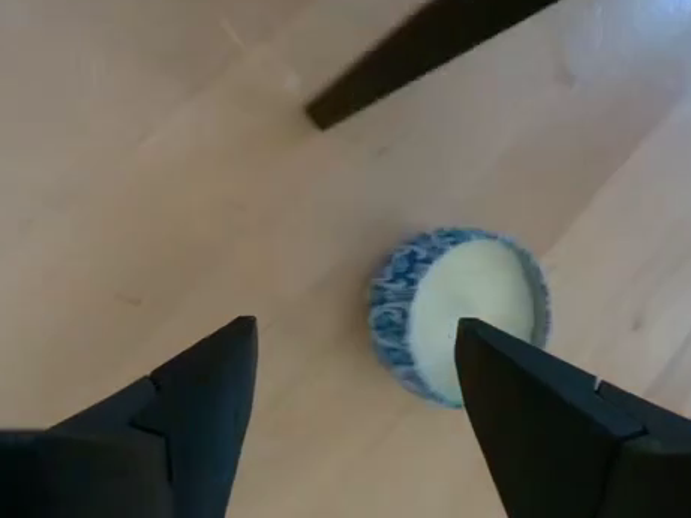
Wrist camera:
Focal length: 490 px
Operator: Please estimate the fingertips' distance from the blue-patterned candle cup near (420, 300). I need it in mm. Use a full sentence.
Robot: From the end effector fingertips to the blue-patterned candle cup it is 50 mm.
